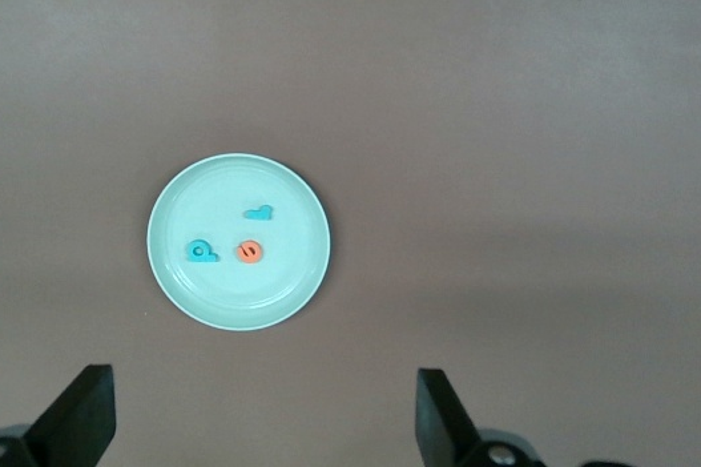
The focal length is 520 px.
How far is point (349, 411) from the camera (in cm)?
61.6
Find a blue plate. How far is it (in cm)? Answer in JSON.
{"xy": [237, 229], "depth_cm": 57.5}
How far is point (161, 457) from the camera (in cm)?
63.2
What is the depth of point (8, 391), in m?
0.62
